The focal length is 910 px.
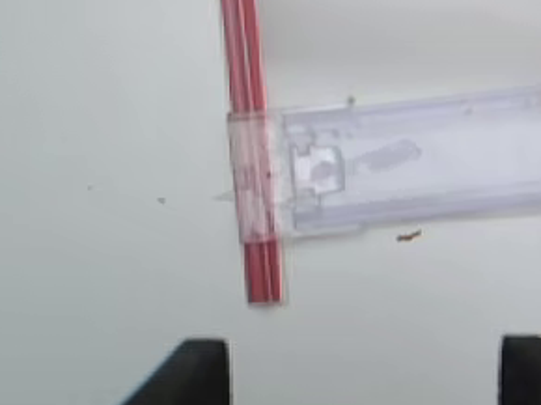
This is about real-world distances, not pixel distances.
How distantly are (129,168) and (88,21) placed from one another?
0.047m

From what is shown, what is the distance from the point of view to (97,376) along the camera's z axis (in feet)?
0.919

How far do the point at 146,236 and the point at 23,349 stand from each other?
5.0 centimetres

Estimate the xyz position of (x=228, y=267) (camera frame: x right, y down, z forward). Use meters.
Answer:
(-0.012, 0.020, 0.276)

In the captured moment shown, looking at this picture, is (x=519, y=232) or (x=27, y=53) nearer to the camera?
(x=519, y=232)

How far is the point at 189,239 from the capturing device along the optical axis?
278 mm

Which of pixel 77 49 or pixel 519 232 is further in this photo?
pixel 77 49

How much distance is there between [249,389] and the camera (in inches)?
10.78

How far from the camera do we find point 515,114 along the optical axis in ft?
0.872

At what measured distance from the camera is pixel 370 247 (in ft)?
0.888

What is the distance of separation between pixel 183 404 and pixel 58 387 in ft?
0.638

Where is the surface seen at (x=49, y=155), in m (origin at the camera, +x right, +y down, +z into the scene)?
(-0.066, -0.014, 0.285)

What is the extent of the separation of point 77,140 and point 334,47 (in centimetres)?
8.3

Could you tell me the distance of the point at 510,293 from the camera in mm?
264

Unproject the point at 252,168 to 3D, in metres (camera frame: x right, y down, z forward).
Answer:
(-0.005, -0.010, 0.276)

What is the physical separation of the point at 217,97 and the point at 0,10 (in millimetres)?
72

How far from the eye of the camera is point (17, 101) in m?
0.287

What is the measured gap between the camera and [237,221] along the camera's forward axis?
27.6cm

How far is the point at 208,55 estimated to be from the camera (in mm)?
280

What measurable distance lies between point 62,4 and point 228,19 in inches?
2.01
